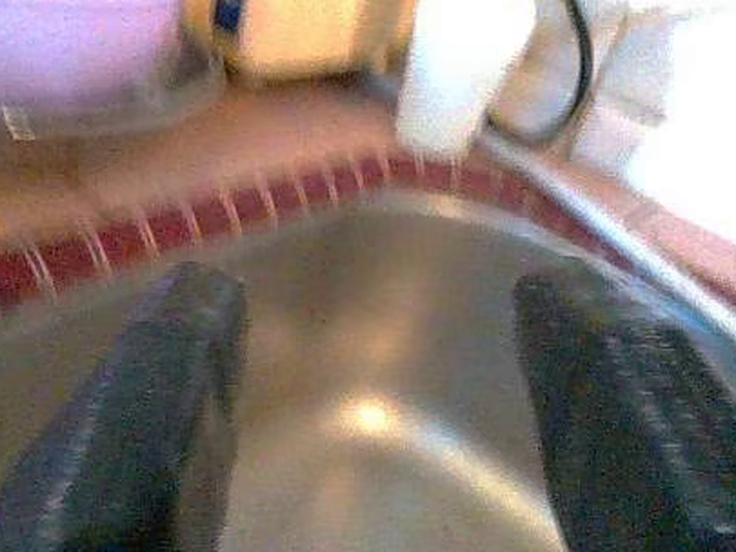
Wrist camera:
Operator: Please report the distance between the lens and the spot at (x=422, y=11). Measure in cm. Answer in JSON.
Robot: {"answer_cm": 31.8}
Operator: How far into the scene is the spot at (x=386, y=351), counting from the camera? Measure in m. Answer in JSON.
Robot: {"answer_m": 0.363}
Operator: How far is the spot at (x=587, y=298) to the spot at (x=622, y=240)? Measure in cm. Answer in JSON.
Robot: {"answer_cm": 25.5}
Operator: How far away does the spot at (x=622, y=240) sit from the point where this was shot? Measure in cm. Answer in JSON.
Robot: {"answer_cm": 32.4}
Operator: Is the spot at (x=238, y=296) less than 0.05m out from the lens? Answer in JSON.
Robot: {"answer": false}
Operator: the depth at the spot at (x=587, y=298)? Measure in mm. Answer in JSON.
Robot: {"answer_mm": 85}
